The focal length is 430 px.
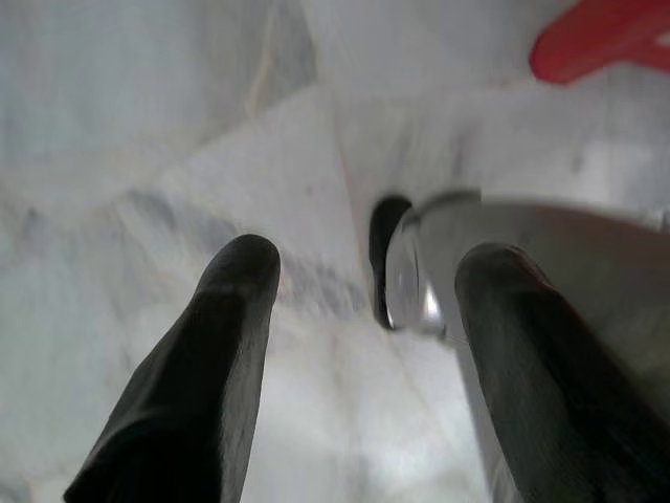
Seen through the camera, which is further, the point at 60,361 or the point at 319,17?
the point at 60,361

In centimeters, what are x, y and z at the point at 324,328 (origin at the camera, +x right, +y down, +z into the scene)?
(-1.8, 11.7, 65.7)

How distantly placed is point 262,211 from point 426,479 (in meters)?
0.503

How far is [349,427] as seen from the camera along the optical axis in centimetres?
67.8

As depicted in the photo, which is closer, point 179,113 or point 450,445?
point 179,113

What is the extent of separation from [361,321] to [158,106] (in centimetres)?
43.7

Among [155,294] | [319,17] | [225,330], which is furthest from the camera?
[155,294]

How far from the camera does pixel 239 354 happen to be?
66mm

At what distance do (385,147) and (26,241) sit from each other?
564mm

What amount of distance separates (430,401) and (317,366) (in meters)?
0.187

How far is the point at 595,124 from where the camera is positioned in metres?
0.615

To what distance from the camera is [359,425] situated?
678 millimetres

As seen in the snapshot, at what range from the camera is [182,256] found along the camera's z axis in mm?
649

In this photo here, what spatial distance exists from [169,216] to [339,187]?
0.851ft

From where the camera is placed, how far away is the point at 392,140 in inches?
24.36

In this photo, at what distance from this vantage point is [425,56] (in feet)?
1.977

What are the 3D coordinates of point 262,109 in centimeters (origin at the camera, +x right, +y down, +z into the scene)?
(-10.6, -20.6, 61.6)

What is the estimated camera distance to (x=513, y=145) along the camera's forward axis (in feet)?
2.032

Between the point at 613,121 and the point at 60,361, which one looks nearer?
the point at 613,121

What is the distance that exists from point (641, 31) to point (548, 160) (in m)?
0.206

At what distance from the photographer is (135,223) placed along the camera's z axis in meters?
0.644

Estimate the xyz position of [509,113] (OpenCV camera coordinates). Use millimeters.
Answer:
(251, -201, 613)

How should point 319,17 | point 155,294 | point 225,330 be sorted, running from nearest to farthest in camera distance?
1. point 225,330
2. point 319,17
3. point 155,294
